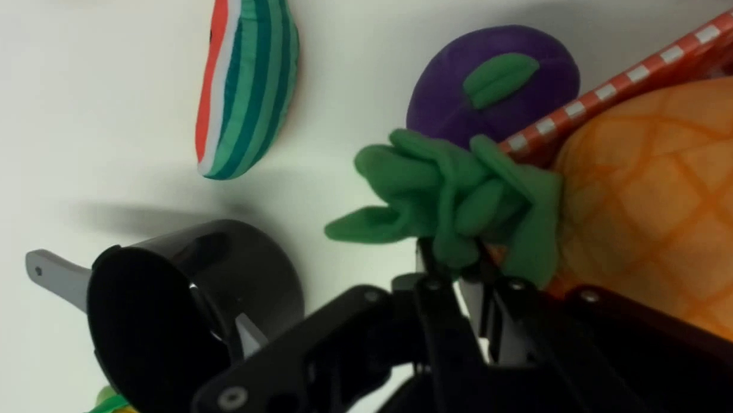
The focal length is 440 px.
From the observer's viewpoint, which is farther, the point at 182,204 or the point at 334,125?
the point at 182,204

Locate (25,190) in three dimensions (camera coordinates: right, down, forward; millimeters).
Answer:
(-284, -13, 364)

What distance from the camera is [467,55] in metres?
0.20

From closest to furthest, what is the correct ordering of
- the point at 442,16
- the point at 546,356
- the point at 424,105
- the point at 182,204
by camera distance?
1. the point at 546,356
2. the point at 424,105
3. the point at 442,16
4. the point at 182,204

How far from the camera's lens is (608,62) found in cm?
22.9

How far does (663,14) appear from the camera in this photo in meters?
0.22

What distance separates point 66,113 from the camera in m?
0.34

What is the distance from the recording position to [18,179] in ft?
1.19

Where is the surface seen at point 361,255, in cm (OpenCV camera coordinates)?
(-0.3, 3.3, 29.1)

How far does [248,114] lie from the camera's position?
25.1 centimetres

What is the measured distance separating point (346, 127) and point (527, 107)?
0.384ft

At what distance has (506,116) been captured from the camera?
196 mm

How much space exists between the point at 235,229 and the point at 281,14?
133 millimetres

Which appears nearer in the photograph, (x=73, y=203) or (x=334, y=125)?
(x=334, y=125)

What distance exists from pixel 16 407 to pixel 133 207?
278 millimetres

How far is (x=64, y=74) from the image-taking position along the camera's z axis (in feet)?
1.08

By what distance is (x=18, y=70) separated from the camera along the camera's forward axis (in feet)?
1.11

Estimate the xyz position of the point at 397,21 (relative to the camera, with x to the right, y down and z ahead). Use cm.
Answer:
(1.8, -10.7, 25.5)

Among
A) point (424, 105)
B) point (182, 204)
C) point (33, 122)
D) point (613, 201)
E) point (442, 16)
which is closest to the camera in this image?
point (613, 201)

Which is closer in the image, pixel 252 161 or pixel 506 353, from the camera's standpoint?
pixel 506 353

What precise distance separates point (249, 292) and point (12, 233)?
0.28 meters

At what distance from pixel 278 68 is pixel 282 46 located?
0.01 meters

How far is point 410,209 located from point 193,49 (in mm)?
220
